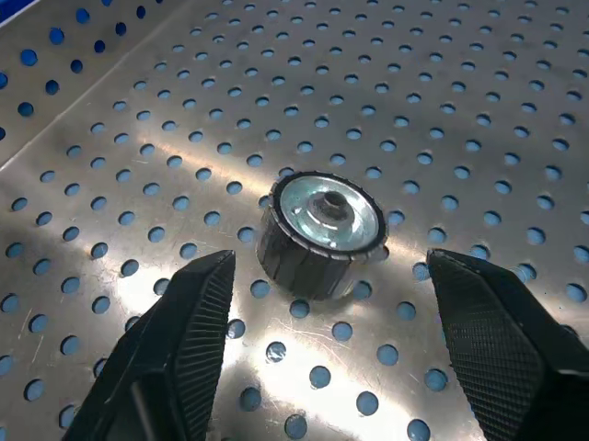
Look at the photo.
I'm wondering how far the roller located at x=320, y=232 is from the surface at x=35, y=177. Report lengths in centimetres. ~13.3 centimetres.
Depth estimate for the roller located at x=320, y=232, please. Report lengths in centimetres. ~10.9 centimetres.
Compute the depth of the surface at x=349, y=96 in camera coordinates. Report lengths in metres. ~0.177 metres.
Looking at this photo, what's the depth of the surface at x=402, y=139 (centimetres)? ~16.4 centimetres.
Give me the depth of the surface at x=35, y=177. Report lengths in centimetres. ~15.9 centimetres.
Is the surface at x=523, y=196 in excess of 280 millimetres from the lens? No.
